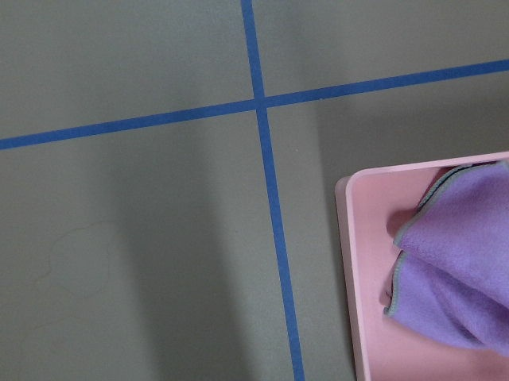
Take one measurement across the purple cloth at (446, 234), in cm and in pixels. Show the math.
Real size ~ 15.3 cm
Edge pixels: (446, 174), (446, 343)
Size in pixels = 343 - 174 = 169 px
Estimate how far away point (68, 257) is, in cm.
36.5
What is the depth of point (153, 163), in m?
0.354
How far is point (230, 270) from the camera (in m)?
0.358
